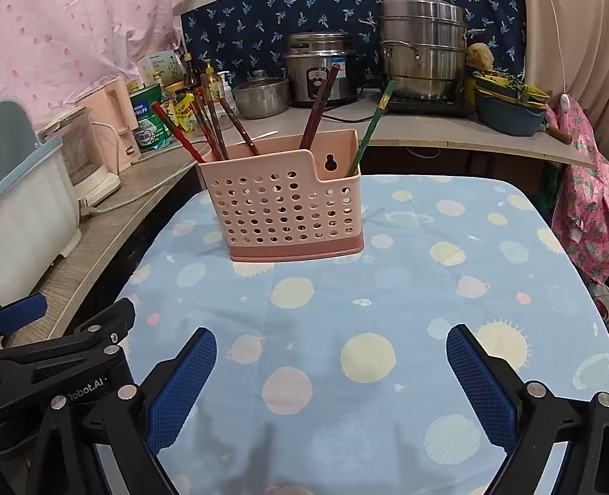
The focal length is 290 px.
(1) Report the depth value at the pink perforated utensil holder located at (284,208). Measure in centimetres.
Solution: 33.7 centimetres
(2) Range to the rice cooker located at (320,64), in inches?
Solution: 29.8 inches
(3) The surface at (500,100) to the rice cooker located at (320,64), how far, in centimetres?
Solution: 53.8 centimetres
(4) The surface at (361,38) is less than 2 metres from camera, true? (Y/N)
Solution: Y
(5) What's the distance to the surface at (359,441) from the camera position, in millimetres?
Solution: 195 millimetres
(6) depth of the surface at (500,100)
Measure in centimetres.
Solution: 54.5 centimetres
